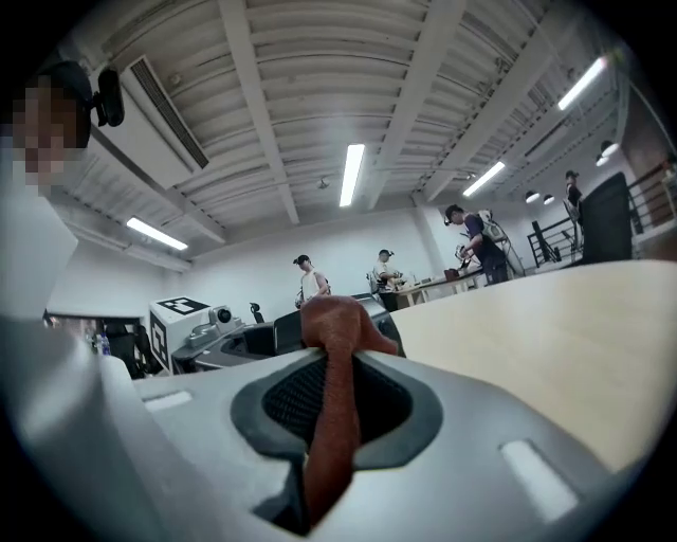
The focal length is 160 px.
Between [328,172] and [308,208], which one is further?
[308,208]

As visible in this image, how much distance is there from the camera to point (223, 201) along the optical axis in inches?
94.47

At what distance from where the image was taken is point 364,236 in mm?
3563

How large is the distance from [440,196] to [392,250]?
228.0cm

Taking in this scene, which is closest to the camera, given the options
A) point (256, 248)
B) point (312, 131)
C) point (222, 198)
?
point (312, 131)

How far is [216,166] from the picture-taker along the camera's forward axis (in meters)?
1.69

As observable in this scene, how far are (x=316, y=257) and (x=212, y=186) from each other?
2.34 m

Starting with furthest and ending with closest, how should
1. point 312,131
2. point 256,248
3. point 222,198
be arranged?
point 256,248
point 222,198
point 312,131

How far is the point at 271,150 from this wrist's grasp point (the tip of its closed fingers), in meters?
2.33

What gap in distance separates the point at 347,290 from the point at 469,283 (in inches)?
116.56

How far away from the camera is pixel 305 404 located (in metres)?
0.08

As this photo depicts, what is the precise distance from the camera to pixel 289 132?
63.98 inches

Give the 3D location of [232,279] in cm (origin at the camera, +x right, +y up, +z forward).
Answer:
(-238.4, -18.9, 313.6)

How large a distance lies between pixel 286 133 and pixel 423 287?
110.27 inches

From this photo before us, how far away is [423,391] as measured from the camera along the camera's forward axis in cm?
6.9

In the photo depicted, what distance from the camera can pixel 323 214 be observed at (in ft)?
11.69

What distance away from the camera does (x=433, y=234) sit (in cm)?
343.8

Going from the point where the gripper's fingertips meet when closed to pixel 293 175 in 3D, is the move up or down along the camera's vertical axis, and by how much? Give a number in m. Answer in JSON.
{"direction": "up", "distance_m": 1.678}

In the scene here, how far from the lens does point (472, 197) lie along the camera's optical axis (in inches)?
151.56

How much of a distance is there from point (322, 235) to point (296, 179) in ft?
4.39

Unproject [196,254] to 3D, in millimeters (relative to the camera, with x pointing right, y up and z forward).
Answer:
(-3462, 407, 3062)

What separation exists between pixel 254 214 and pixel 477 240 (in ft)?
12.61

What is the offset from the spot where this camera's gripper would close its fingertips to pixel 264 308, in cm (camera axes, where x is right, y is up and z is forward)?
(-155.2, -71.9, 298.6)

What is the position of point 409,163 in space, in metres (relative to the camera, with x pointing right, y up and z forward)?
(1.399, 2.164, 2.689)

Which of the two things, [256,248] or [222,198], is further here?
[256,248]

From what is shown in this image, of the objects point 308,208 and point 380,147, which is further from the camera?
point 308,208

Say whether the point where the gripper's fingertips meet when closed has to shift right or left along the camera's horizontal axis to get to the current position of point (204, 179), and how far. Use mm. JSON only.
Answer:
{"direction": "left", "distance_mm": 2052}
